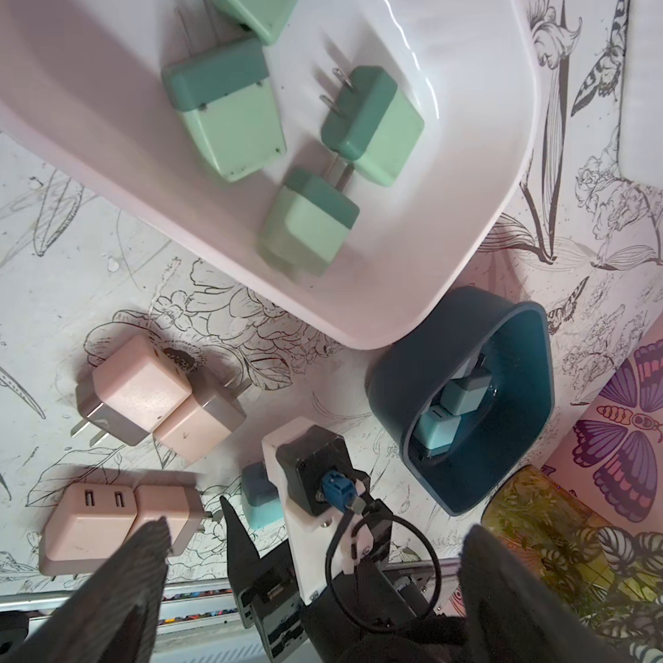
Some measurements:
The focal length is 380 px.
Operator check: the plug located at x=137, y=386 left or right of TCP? Left
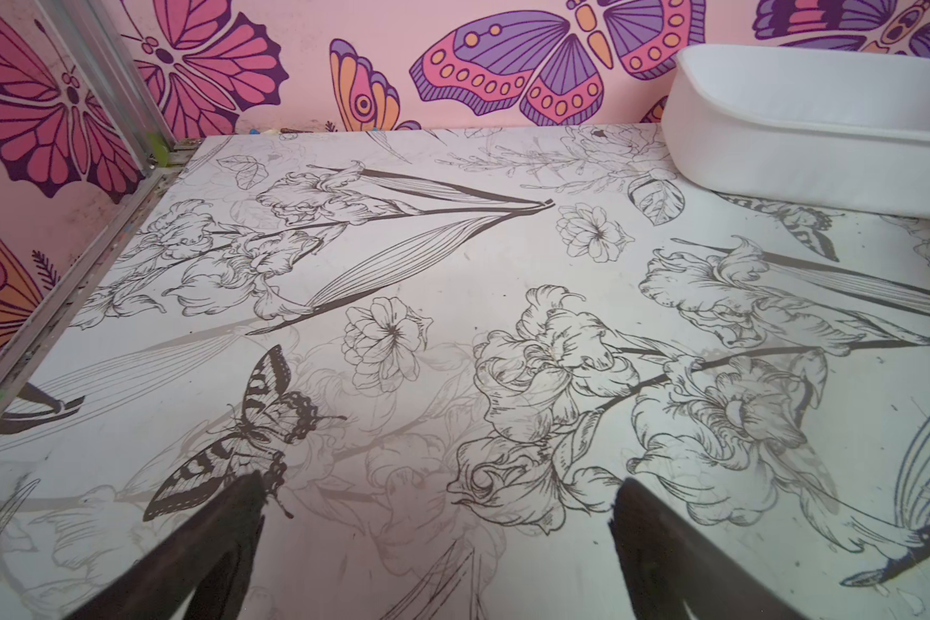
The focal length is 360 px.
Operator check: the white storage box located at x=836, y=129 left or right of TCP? Right
